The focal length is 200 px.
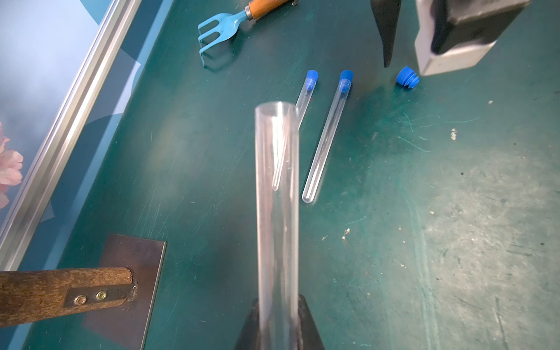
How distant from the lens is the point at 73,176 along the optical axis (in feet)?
1.237

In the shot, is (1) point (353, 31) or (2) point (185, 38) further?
(2) point (185, 38)

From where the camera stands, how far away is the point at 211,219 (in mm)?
271

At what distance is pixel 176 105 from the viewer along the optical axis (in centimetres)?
35.9

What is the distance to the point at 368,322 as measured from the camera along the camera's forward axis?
7.18 inches

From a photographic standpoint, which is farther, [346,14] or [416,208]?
[346,14]

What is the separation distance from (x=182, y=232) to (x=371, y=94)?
0.990 feet

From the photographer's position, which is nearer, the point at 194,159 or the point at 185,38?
the point at 194,159

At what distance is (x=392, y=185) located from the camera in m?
0.202

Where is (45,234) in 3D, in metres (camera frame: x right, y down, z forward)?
(-0.424, 0.073, 0.358)

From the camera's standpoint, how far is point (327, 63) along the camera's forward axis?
0.869 ft

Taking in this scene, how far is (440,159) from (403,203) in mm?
54

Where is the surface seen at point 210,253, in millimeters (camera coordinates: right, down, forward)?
(-86, 77, 259)

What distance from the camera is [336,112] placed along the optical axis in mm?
241

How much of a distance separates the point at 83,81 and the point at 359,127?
0.447 m

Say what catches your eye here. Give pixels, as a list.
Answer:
- test tube [277,197]

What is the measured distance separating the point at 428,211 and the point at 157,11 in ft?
2.045

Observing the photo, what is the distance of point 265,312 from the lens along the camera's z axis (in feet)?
0.234
